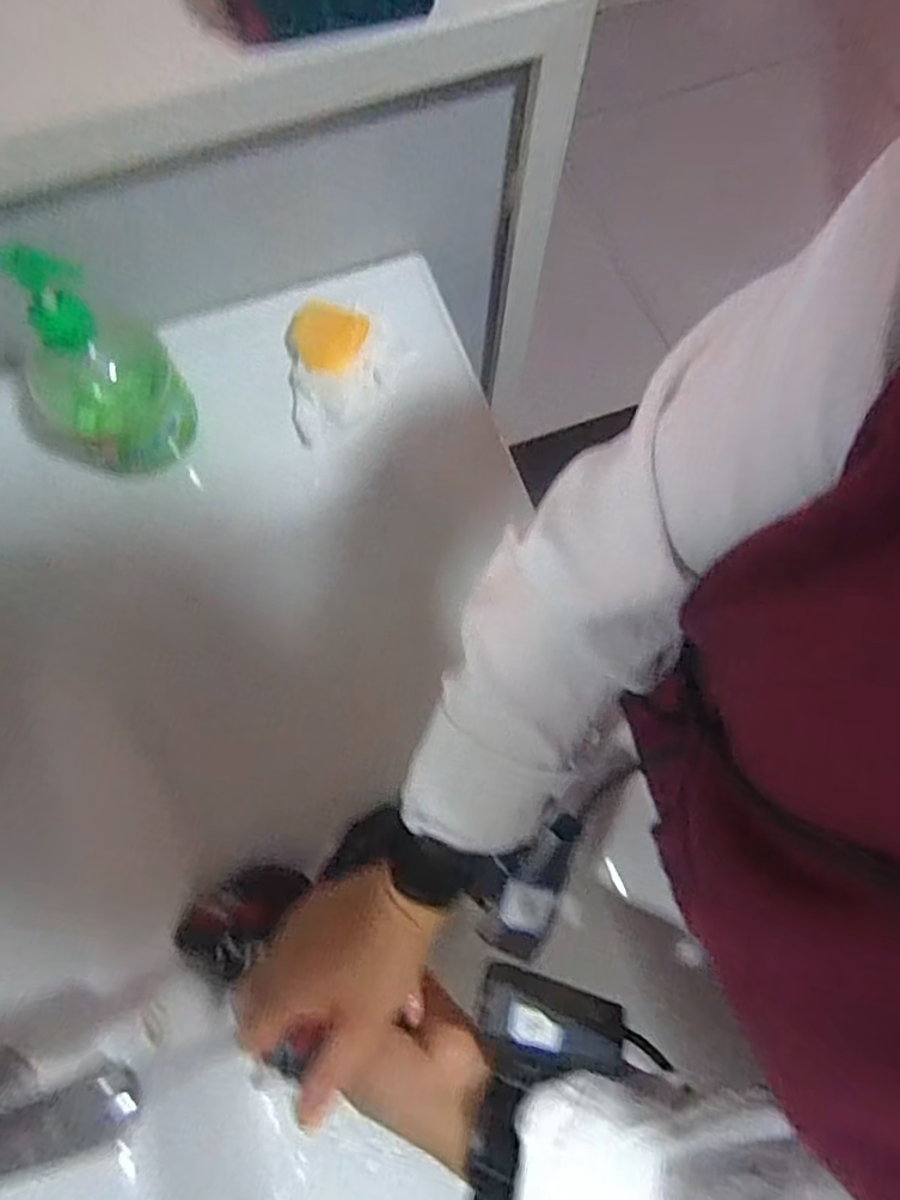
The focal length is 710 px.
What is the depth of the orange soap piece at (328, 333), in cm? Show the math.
Opposite edges: (285, 336), (371, 336)
Physical size: about 6.2 cm
Size in the image = 371 - 285 = 86 px
Depth = focal length * physical size / size in the image = 710 * 6.2 / 86 = 51.2 cm
